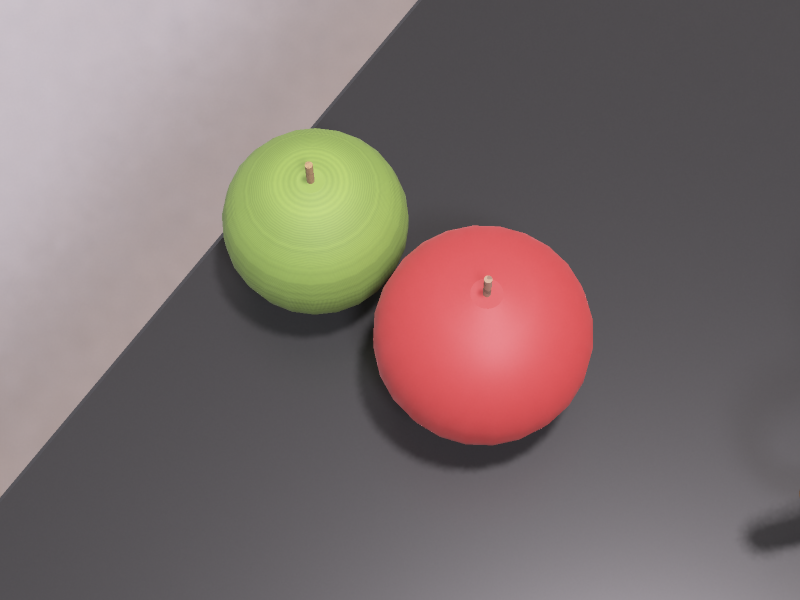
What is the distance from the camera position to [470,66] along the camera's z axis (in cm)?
58.9

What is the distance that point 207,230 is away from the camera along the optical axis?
59.86 inches

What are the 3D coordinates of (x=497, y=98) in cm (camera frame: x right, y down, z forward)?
(3.5, -7.3, 58.3)

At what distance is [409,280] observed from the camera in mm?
492

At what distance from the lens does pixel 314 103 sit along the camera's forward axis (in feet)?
5.17

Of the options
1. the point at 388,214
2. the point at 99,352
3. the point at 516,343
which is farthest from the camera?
the point at 99,352

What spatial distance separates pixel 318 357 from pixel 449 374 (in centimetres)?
7.6

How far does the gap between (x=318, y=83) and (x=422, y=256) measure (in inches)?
42.55

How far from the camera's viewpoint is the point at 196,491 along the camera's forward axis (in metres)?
0.52

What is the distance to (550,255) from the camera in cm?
49.8

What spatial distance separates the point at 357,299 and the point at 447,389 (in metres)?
0.06

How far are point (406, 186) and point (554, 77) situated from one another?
0.07 meters

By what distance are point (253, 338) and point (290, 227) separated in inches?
2.27

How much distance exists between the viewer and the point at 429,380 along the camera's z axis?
19.03 inches

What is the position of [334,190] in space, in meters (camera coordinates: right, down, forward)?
(-0.021, -0.034, 0.505)

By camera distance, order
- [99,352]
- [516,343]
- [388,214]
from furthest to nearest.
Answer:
[99,352] → [388,214] → [516,343]

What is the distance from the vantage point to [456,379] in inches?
18.89

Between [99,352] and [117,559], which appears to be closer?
[117,559]

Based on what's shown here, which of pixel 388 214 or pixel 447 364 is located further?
pixel 388 214

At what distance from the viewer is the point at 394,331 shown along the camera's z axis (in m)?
0.49

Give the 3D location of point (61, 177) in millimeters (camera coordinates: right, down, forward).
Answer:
(-256, -93, 1214)

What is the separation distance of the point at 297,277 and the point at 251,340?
0.151 feet
